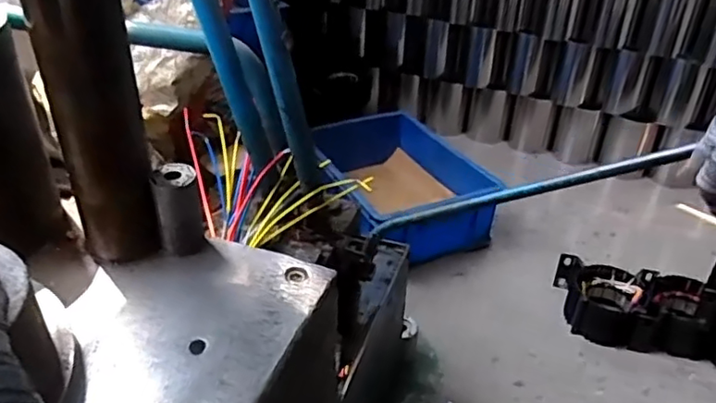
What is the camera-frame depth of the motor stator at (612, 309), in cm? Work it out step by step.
Opposite edges: (555, 274), (657, 274)
Real size across the view ≈ 18.6 cm
Size in the image = 657 − 555 = 102 px
Focal length ≈ 600 px
Depth = focal length × real size / size in the image = 600 × 18.6 / 102 = 109.4 cm
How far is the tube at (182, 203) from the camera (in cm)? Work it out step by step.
Opposite edges: (171, 162), (186, 255)
Real size across the view ≈ 8.0 cm
Size in the image = √((186 − 171)² + (255 − 162)²) = 94 px
Depth = focal length × real size / size in the image = 600 × 8.0 / 94 = 51.1 cm
